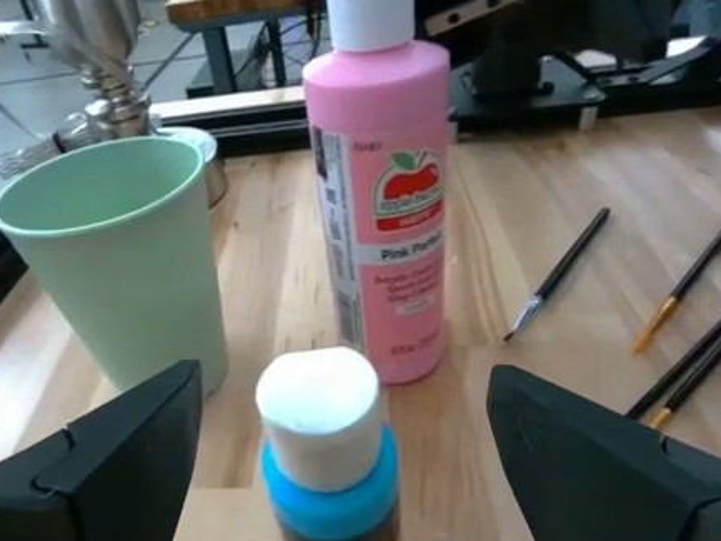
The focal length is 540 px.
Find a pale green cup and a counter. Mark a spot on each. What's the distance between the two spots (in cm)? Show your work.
Pale green cup: pixel (120, 265), depth ≈ 19.2 cm
Counter: pixel (548, 217), depth ≈ 33.7 cm
Gap across the image ≈ 22.3 cm
Depth gap = 33.7 - 19.2 = 14.5 cm
Total distance = √(gap across the image² + depth gap²) = √(22.3² + 14.5²) = 26.6 cm
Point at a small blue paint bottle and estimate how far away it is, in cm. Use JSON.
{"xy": [325, 475], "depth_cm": 11.7}
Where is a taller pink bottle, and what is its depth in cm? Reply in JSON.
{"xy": [385, 198], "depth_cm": 18.8}
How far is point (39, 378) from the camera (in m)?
0.285
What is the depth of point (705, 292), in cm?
26.4
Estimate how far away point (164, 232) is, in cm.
19.3
